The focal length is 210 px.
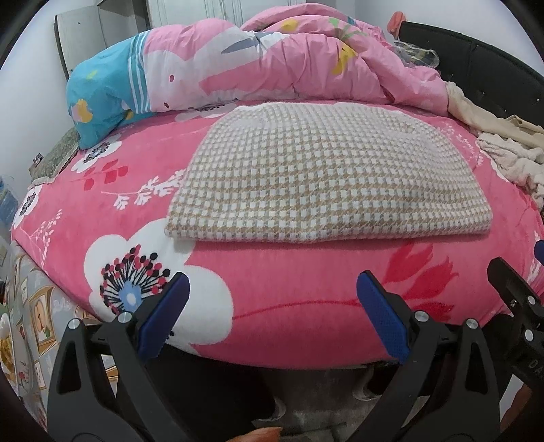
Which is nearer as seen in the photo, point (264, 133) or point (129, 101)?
point (264, 133)

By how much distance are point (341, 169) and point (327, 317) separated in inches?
6.22

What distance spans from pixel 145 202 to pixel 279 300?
25.4 centimetres

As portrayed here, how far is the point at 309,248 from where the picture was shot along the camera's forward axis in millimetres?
221

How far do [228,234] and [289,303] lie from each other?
97 mm

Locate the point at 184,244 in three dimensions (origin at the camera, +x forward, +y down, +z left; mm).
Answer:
(236, 35, 108)

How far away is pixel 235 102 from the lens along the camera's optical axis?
0.538 metres

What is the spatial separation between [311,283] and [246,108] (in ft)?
1.139

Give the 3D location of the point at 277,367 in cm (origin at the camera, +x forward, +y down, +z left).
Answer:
(18.6, 16.6, -0.4)

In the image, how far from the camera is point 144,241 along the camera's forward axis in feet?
0.786

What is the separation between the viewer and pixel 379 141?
24.2 centimetres

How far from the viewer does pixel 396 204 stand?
20.3 centimetres

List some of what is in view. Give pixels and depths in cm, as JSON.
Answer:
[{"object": "folded garment", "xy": [326, 177], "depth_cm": 22.5}, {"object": "bed", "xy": [272, 306], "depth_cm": 19.0}, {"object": "heaped quilt", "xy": [272, 65], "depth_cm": 42.2}]

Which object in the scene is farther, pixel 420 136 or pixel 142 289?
pixel 420 136

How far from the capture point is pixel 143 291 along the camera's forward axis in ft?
0.660

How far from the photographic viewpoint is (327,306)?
0.606 feet

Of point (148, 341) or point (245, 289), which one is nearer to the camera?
point (148, 341)

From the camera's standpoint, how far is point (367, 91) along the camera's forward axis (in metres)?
0.464
